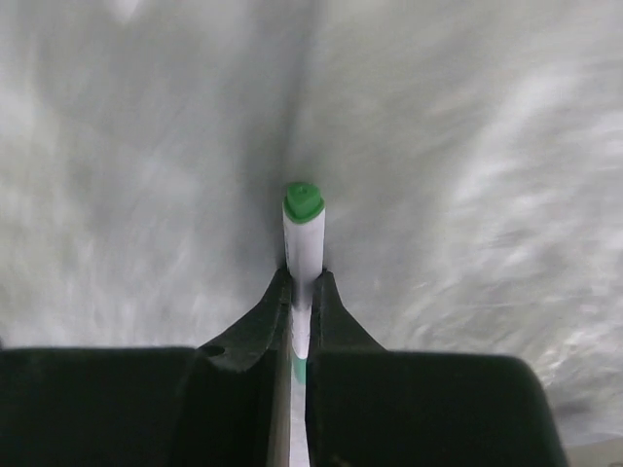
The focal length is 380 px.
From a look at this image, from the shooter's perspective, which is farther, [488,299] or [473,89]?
[488,299]

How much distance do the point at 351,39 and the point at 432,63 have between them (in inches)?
0.85

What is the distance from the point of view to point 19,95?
0.311 feet

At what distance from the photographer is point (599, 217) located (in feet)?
0.449

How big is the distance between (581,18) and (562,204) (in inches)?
2.48

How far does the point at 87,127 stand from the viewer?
10.2 centimetres

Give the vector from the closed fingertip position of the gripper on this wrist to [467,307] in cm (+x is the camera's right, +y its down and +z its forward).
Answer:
(7.4, 1.7, 2.5)

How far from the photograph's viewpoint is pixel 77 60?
0.090 m

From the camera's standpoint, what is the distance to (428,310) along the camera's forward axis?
0.174m

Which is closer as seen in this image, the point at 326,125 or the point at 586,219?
the point at 326,125

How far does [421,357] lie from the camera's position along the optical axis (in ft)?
0.110

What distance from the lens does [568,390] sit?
0.254m

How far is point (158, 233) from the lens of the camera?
131 millimetres

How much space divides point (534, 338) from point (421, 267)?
97 mm

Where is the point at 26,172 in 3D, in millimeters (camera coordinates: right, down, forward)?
(-85, -17, 111)

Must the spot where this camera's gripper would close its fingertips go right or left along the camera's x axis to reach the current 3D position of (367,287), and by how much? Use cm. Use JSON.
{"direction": "right", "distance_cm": 2.6}

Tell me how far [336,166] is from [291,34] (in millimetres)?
40

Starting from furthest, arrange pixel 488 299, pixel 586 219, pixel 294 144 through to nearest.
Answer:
pixel 488 299
pixel 586 219
pixel 294 144

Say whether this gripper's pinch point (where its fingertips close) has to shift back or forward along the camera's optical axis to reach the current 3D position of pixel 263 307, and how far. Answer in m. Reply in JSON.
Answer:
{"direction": "back", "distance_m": 0.046}

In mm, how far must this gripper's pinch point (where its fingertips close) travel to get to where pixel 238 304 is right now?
34

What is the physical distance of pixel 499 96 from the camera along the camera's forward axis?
102mm

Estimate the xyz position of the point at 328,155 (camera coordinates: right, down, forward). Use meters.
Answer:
(0.003, -0.022, 0.112)

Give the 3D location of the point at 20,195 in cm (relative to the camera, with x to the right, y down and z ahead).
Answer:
(-9.1, -1.1, 11.6)

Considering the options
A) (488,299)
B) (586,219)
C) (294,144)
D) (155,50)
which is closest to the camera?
(155,50)

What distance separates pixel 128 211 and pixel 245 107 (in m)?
0.055
